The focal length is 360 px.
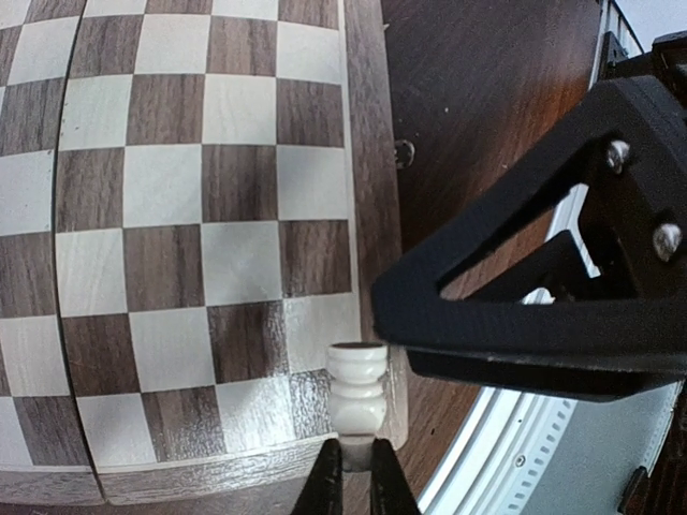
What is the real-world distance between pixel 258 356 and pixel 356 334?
43 mm

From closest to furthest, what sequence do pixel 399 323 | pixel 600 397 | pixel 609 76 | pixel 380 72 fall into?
pixel 399 323
pixel 600 397
pixel 380 72
pixel 609 76

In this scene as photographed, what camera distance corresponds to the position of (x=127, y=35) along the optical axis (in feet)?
0.348

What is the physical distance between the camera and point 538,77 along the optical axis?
24.6 centimetres

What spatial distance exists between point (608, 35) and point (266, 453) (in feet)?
1.766

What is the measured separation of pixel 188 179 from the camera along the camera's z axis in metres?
0.122

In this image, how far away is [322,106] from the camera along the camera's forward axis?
5.66 inches

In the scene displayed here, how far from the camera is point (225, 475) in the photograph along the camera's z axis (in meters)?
0.127

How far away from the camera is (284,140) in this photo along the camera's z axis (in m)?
0.137

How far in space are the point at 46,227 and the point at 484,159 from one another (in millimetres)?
235

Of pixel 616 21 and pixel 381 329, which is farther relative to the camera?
pixel 616 21

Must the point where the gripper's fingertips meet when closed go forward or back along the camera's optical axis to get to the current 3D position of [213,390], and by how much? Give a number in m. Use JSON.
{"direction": "forward", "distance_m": 0.033}

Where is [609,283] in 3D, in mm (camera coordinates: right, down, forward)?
(95, 6, 111)

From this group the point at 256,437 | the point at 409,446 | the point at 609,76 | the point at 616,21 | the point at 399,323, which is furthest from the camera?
the point at 616,21

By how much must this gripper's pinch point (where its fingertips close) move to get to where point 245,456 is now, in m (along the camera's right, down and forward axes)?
(-0.046, 0.025, 0.038)

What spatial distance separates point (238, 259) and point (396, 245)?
0.069 metres

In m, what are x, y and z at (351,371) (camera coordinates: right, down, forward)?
(0.000, 0.027, 0.090)

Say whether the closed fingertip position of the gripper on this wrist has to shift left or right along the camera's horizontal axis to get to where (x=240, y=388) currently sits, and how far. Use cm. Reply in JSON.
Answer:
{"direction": "left", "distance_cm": 4.5}

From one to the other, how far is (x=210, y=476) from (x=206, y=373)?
0.046m

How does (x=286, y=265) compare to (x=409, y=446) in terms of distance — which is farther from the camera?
(x=409, y=446)

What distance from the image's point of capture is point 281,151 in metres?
0.137

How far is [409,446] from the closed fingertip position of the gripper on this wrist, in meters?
0.119

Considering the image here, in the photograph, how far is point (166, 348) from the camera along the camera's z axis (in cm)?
11.9

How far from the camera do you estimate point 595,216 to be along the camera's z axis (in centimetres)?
10.1

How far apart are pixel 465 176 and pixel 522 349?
167 mm

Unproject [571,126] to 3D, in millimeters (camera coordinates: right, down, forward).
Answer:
(47, -30, 64)

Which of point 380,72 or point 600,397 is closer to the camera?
point 600,397
